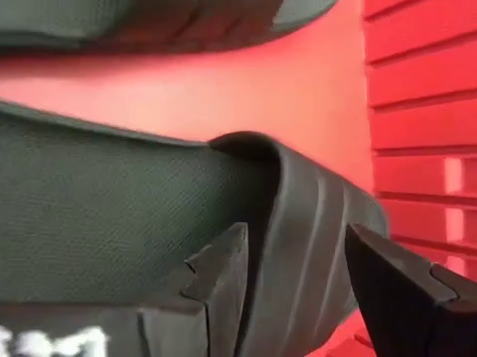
Which way, and how far, should the hand shift sideways to be centered on the black slide at (91, 206) (mm)?
Answer:
left 79 mm
Please estimate how far the black slide at (91, 206) lies ahead of the gripper tips along its pointing axis. Report lengths in mm.
Answer:
about 18 mm
Looking at the wrist camera feed, what's the up/down separation between the black slide at (91, 206) and the gripper's pointing line (mm)?
Answer:
up 2 mm
